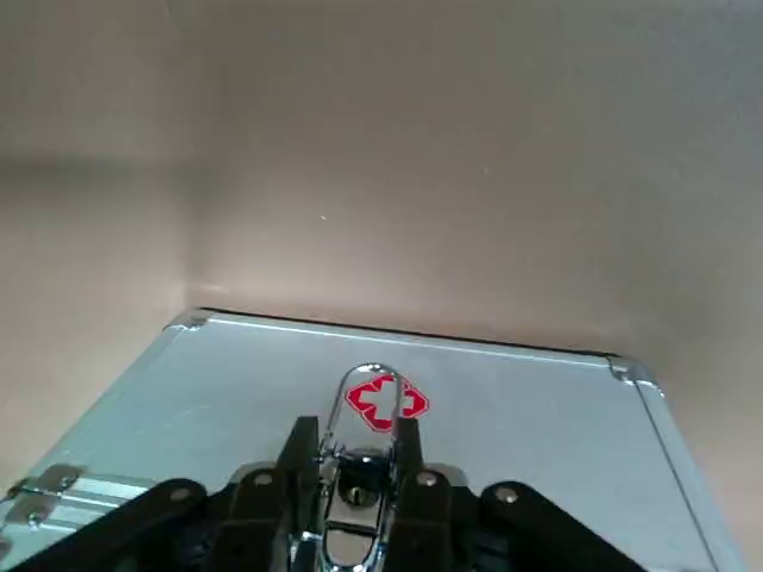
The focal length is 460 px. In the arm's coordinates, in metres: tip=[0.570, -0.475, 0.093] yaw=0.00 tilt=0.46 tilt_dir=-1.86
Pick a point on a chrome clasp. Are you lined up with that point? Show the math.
Chrome clasp: pixel (353, 538)
Spot straight below the gripper: (359, 442)
Offset right in the image ≈ 0.004 m
Offset up in the image ≈ -0.006 m
Image right, in the arm's axes = (cos(yaw), sin(yaw)) = (cos(0.00), sin(0.00)) = (1.000, 0.000)
Image up, in the arm's axes = (-sin(yaw), cos(yaw)) = (0.000, 1.000)
Move = offset right × image right + offset up × image up = 0.004 × (1.000, 0.000) + (-0.006) × (0.000, 1.000) = (0.004, -0.006) m
Target = tip + move = (0.570, -0.475) + (0.004, -0.006) = (0.574, -0.481) m
Distance to move = √(0.004² + (-0.006)²) = 0.007 m
Lined up (within 0.02 m)? 0.007 < 0.02, so yes
